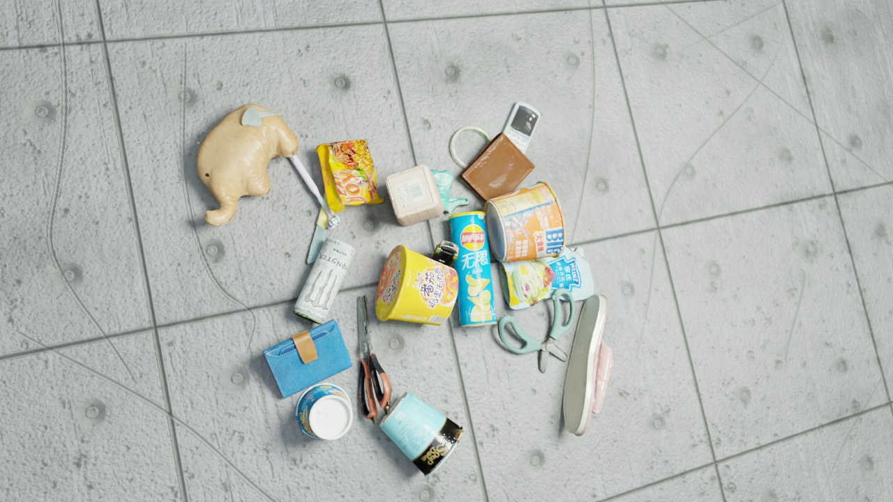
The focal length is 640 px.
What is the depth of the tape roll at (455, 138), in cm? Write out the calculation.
Opposite edges: (480, 128), (452, 159)
Actual size parallel to the image plane ≈ 8.3 cm
Size in the image = sqrt((480 - 452)^2 + (159 - 128)^2) = 42 px
Distance = focal length * actual size / size in the image = 640 * 8.3 / 42 = 126.5 cm
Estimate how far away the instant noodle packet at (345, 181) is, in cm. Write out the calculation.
Opposite edges: (339, 141), (354, 206)
Actual size parallel to the image plane ≈ 12.0 cm
Size in the image = sqrt((354 - 339)^2 + (206 - 141)^2) = 67 px
Distance = focal length * actual size / size in the image = 640 * 12.0 / 67 = 114.6 cm
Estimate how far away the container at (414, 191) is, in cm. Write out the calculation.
Opposite edges: (406, 169), (423, 221)
Actual size parallel to the image plane ≈ 9.8 cm
Size in the image = sqrt((423 - 406)^2 + (221 - 169)^2) = 55 px
Distance = focal length * actual size / size in the image = 640 * 9.8 / 55 = 114.0 cm
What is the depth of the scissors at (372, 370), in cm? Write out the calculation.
Opposite edges: (364, 295), (364, 417)
Actual size parallel to the image plane ≈ 21.2 cm
Size in the image = 417 - 295 = 122 px
Distance = focal length * actual size / size in the image = 640 * 21.2 / 122 = 111.2 cm
